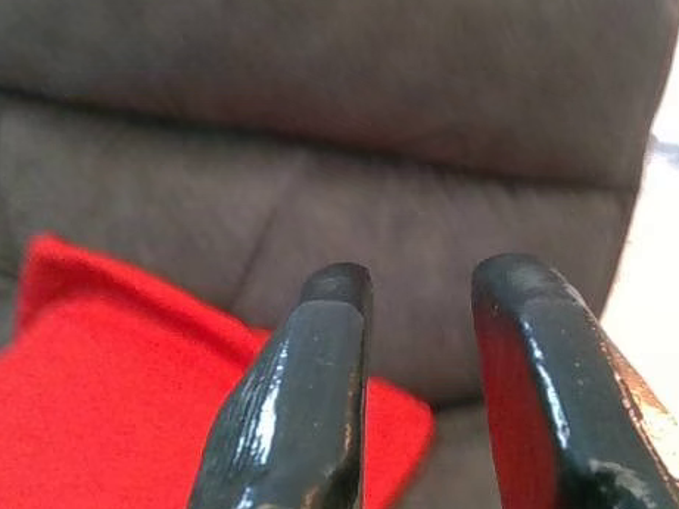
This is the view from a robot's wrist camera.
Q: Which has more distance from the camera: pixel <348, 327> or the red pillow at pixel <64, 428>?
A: Of the red pillow at pixel <64, 428> and pixel <348, 327>, the one sitting further away is the red pillow at pixel <64, 428>.
